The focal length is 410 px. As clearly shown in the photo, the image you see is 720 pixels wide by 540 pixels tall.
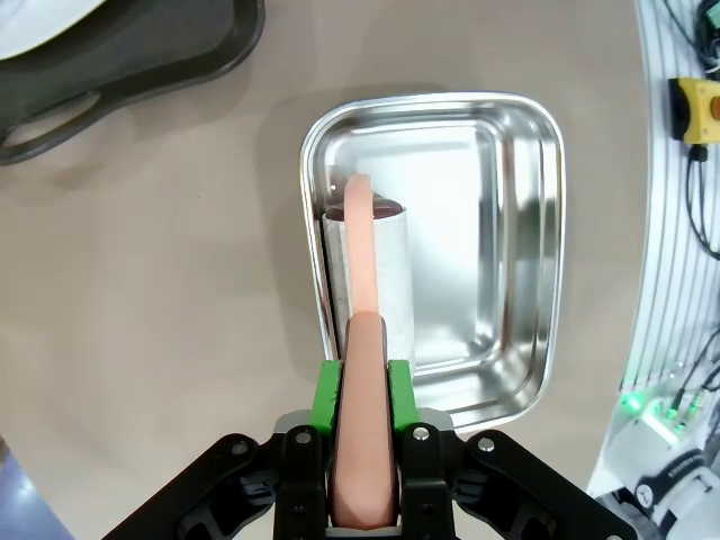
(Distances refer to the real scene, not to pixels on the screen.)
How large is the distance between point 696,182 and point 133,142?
2.041 feet

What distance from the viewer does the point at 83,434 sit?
0.910 ft

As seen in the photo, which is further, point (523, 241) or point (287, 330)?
point (287, 330)

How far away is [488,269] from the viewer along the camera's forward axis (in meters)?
0.26

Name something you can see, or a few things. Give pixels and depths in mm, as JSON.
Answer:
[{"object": "roll", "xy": [394, 286], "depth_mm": 196}]

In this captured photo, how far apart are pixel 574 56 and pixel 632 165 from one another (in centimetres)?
9.0

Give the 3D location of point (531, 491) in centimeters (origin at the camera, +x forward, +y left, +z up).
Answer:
(8.1, -4.0, -5.0)

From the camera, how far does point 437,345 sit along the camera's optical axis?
0.887ft

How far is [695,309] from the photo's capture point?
18.74 inches

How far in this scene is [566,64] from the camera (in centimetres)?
21.5

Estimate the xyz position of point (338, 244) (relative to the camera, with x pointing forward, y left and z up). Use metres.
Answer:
(0.185, 0.009, 0.014)

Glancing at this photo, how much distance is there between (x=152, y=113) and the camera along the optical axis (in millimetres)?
207

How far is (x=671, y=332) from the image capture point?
48.1cm

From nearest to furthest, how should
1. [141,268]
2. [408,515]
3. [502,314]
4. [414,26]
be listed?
[408,515]
[414,26]
[141,268]
[502,314]

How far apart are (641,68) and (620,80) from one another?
0.087ft

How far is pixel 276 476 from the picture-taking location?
0.318 ft

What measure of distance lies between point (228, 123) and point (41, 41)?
0.13 metres

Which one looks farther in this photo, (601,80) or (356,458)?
(601,80)
